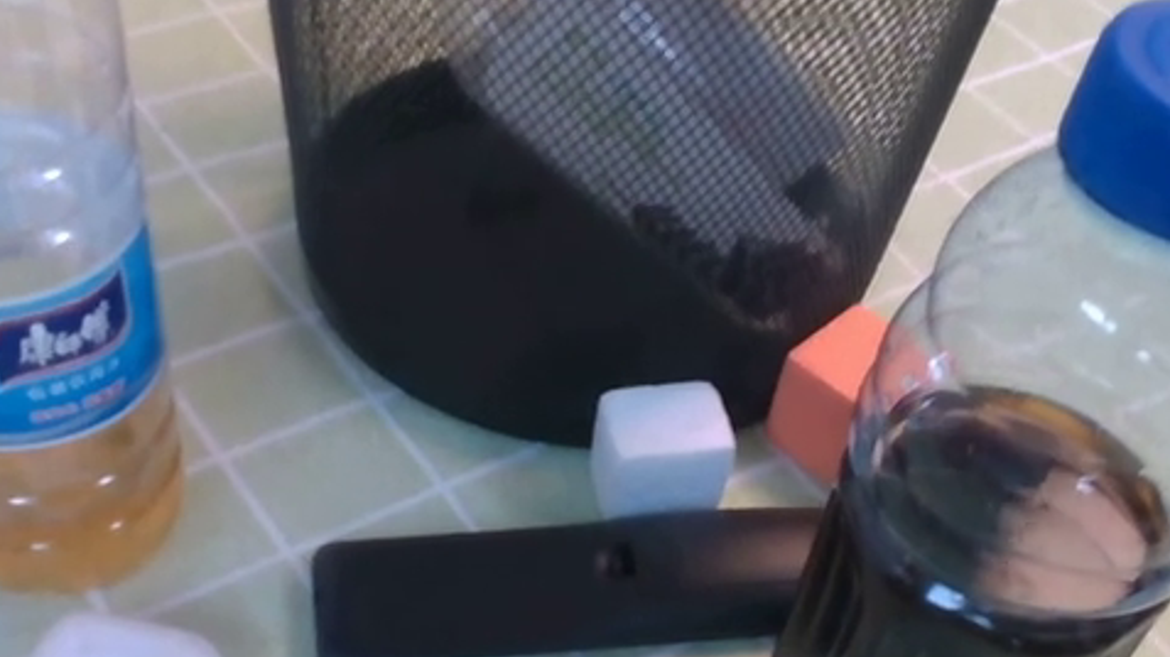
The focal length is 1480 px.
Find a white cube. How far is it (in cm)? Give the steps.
Pixel: (663, 454)
Edges: (593, 454), (734, 443)
Size in the image = sqrt((734 - 593)**2 + (454 - 443)**2) = 141 px
Actual size ~ 3.8 cm
Distance = focal length * actual size / size in the image = 1480 * 3.8 / 141 = 39.9 cm
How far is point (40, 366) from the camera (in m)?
0.311
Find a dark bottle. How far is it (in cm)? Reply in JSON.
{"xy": [1073, 386], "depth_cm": 24.2}
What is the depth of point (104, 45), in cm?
27.8
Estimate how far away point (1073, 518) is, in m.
0.253
